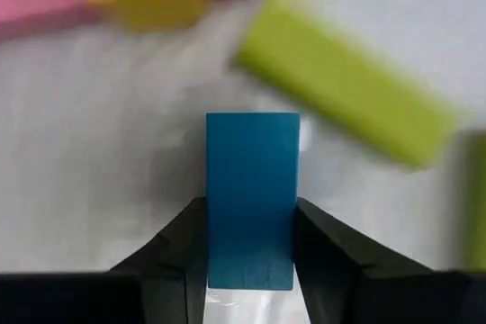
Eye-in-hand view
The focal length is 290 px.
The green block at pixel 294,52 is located 6 centimeters from the end effector's fingertips.
